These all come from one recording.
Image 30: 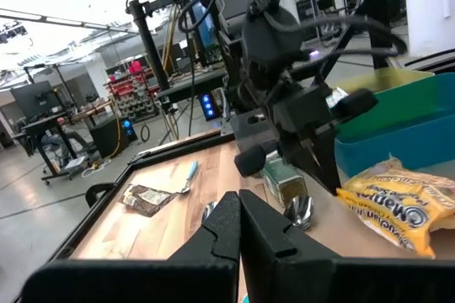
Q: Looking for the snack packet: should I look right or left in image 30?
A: right
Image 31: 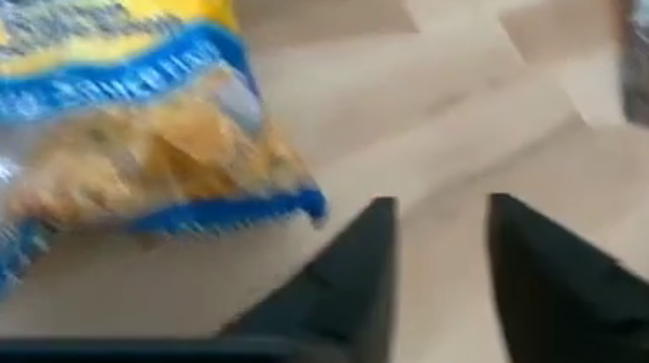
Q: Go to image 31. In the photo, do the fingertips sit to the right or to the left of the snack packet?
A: right
